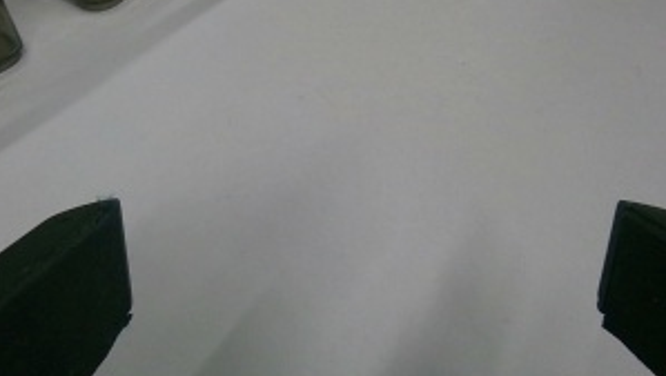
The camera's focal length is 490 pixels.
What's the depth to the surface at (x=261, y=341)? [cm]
~12.6 cm

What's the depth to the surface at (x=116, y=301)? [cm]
~7.8 cm

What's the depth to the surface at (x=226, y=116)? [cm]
~17.0 cm

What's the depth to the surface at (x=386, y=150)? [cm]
~17.1 cm

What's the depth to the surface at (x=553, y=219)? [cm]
~16.3 cm

